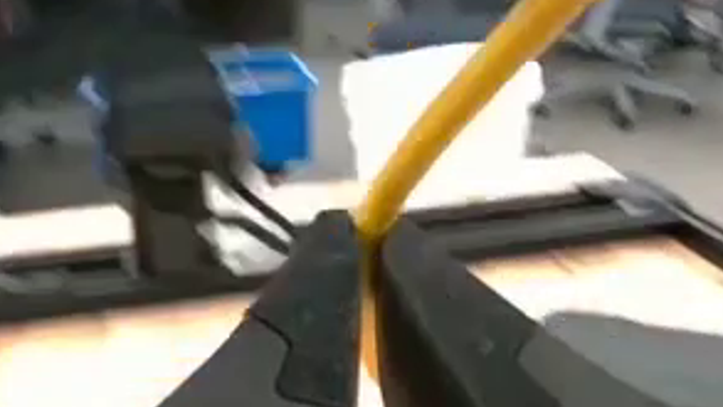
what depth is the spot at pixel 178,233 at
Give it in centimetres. 51.4 centimetres
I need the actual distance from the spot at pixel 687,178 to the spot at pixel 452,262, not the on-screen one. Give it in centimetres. 294.6 centimetres
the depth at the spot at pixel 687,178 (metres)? 2.827 metres
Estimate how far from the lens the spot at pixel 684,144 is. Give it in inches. 124.2 inches
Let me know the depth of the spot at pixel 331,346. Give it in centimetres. 7.1 centimetres
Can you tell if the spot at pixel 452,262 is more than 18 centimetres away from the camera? no
